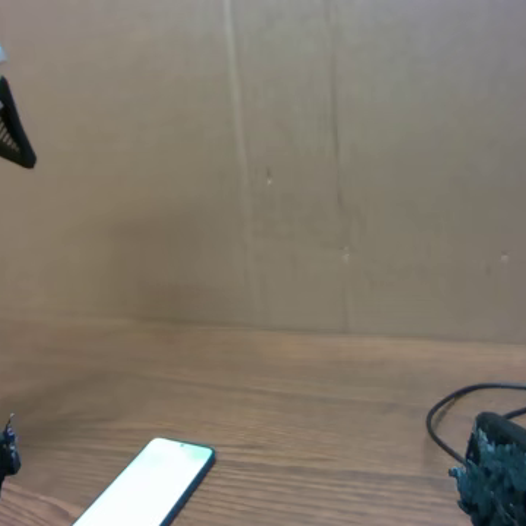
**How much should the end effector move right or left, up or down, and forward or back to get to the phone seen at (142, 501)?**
Left 8.5 centimetres / down 28.4 centimetres / forward 20.9 centimetres

